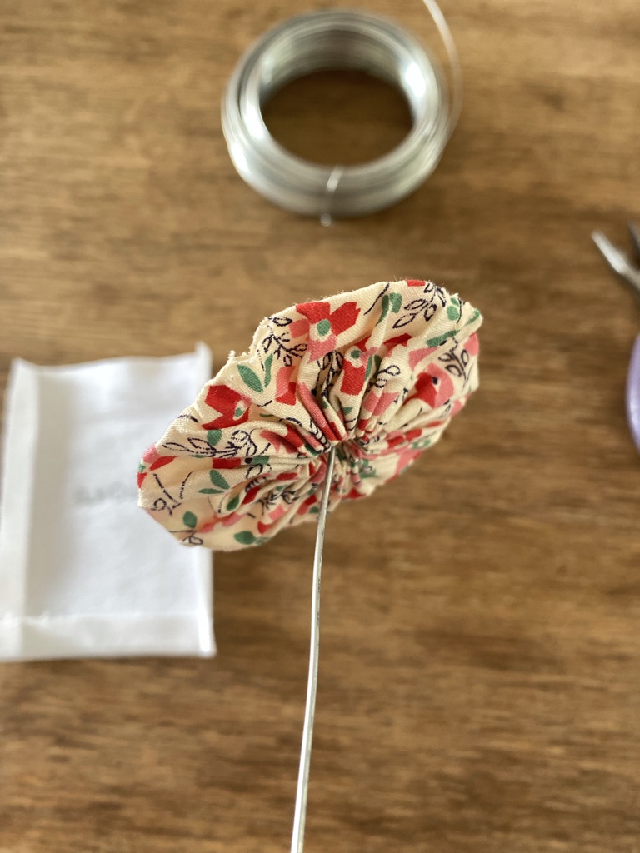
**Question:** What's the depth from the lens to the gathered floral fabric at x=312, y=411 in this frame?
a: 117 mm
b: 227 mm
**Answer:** b: 227 mm

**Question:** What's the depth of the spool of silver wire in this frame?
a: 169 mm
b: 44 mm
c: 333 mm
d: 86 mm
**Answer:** c: 333 mm

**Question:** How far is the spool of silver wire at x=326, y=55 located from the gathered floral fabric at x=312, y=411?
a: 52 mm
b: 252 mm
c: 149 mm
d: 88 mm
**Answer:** c: 149 mm

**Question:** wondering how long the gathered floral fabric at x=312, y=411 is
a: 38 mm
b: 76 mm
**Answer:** b: 76 mm

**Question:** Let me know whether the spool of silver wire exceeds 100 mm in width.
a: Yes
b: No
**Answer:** b: No

